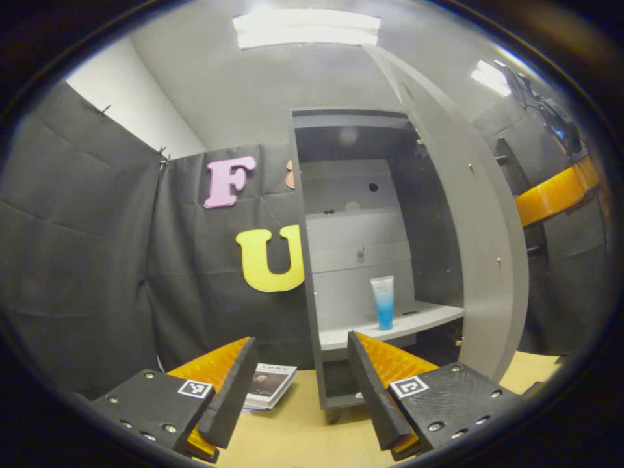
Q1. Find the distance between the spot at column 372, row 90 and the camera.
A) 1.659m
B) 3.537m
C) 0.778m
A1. A) 1.659m

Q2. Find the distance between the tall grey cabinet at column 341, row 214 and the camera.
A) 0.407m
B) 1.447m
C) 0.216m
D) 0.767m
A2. D) 0.767m

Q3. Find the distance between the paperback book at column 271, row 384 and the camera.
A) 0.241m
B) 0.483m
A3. B) 0.483m

